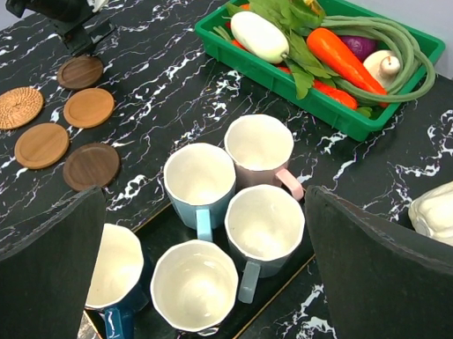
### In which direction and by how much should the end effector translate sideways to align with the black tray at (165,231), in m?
0.06 meters left

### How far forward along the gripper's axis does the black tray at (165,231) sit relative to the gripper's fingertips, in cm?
14 centimeters

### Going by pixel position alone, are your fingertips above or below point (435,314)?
above

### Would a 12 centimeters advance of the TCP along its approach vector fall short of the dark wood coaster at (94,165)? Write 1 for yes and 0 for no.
1

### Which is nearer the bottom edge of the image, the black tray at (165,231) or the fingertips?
the black tray at (165,231)

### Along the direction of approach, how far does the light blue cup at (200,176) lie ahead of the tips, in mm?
168 millimeters

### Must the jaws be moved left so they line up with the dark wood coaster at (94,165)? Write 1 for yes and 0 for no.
1

